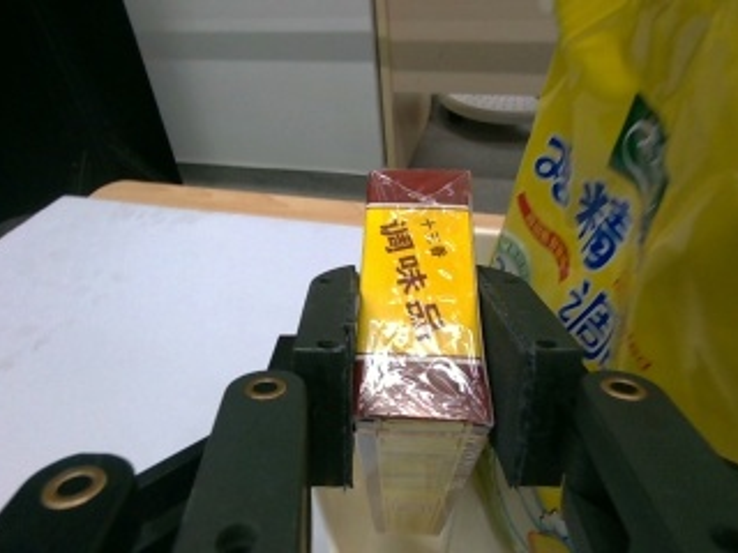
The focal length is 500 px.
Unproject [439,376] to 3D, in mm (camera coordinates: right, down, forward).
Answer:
(12, 17, 86)

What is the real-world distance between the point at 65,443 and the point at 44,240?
0.726 ft

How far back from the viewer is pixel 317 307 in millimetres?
89

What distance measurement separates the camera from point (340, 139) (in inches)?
57.52

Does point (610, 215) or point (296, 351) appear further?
point (610, 215)

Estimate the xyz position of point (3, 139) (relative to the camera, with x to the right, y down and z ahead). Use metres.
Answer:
(-0.926, -0.347, 1.260)

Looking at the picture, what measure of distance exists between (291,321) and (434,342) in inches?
9.38

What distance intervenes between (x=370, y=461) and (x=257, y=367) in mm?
209

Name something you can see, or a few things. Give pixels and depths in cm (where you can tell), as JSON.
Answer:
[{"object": "yellow bag", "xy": [693, 220]}, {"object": "red-and-yellow box", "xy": [418, 312], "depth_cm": 9.4}]

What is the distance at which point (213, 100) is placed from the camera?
1.472 metres

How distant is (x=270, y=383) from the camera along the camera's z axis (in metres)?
0.070

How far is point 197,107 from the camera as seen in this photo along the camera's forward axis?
4.921 ft

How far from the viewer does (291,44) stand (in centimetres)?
130.7

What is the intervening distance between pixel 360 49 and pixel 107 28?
602 millimetres

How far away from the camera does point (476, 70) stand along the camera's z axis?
4.148 feet

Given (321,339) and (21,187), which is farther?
(21,187)

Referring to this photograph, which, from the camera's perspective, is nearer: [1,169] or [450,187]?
[450,187]

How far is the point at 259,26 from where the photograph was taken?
1294 millimetres
